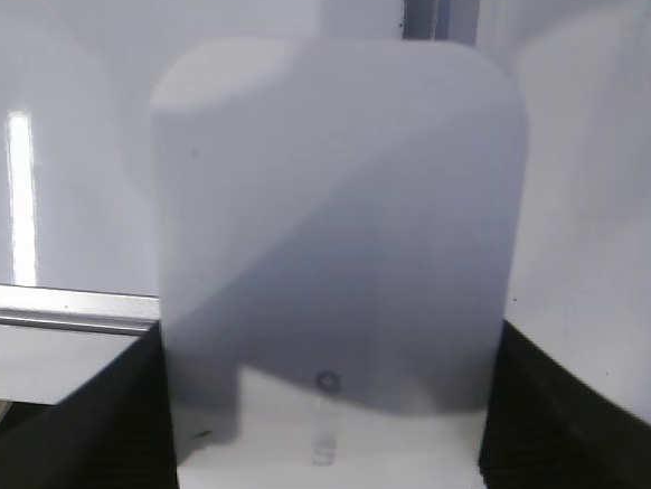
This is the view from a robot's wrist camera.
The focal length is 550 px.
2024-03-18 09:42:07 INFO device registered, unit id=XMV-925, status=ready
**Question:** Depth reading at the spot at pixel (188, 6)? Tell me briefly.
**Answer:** I'd say 228mm.

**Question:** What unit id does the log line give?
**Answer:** XMV-925

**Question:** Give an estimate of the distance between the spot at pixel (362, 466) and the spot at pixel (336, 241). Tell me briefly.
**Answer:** Roughly 47mm.

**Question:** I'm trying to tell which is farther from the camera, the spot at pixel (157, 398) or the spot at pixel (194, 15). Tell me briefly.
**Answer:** The spot at pixel (194, 15) lies farther out.

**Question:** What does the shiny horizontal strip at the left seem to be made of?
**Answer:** Metal, by the look of it.

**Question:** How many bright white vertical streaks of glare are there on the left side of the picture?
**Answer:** There is one bright streak of glare on the left side.

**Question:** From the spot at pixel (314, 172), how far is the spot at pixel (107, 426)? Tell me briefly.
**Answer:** Roughly 49mm in a straight line.

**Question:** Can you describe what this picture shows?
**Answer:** A large, blurry, pale grey block with rounded corners fills the middle of the view, with dark shapes on either side of its lower end and shiny pale surfaces and a metallic strip behind it.

